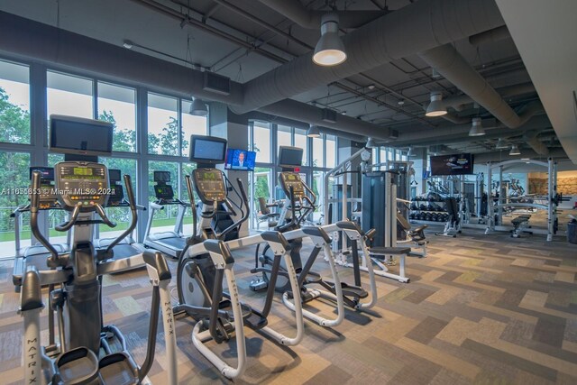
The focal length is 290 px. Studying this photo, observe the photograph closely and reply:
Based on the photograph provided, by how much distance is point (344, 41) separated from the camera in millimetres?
4125

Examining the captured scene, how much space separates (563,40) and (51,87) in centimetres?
818

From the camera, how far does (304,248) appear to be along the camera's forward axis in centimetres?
654

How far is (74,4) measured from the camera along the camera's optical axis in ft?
13.0

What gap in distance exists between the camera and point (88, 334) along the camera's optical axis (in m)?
2.04

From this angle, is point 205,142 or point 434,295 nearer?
point 205,142

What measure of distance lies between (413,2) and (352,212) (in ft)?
11.1

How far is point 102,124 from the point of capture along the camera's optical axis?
7.69ft

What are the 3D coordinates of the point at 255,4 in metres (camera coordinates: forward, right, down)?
(4.02, -0.45, -2.58)

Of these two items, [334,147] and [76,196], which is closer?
[76,196]

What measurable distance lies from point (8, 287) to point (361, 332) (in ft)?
15.1

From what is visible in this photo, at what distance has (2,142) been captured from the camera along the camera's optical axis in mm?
5199

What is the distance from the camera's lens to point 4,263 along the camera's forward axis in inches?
199

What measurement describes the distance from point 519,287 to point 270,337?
140 inches

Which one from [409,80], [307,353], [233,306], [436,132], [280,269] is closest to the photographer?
[233,306]

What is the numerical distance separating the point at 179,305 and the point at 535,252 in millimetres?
6928

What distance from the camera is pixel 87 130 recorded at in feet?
7.47

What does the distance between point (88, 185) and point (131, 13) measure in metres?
3.29

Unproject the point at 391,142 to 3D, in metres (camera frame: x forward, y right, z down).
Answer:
(11.64, 4.10, -2.00)

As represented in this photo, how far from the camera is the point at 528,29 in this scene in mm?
3154

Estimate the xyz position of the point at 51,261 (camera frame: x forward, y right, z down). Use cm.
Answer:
(199, -160, 46)

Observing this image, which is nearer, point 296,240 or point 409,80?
point 296,240

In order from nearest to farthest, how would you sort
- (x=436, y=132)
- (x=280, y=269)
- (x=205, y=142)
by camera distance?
(x=205, y=142)
(x=280, y=269)
(x=436, y=132)
